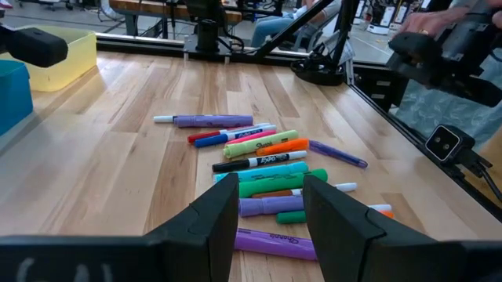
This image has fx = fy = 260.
In the camera picture, the jaws need to travel toward the purple marker seen at 253,241 by going down.
Moving straight along its axis, the tool tip reaches the level of the yellow-green marker seen at 234,150 after 225 millimeters.
The blue bin seen at 16,103 appears at a camera distance of 347 millimeters.
Lining my fingers up with the blue bin seen at 16,103 takes a sideways move of 337 millimeters to the left.
